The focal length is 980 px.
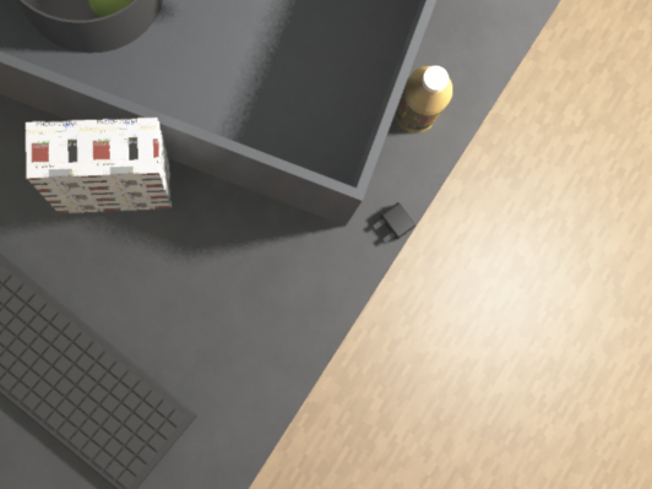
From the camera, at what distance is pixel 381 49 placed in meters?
1.354

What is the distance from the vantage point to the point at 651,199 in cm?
227.5

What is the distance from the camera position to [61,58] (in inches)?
51.54

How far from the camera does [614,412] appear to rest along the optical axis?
218.7cm

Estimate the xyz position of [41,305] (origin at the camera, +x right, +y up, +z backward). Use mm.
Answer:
(-358, -77, -1243)

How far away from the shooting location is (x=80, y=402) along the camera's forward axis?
4.042ft

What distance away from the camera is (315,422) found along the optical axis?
6.963 ft

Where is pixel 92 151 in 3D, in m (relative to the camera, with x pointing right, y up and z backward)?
(-0.257, 0.103, -1.087)

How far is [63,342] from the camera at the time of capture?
4.063 ft

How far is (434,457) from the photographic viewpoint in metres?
2.134

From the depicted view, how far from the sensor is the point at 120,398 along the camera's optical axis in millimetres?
1234

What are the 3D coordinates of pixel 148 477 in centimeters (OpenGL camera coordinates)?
(-22.2, -29.1, -123.9)
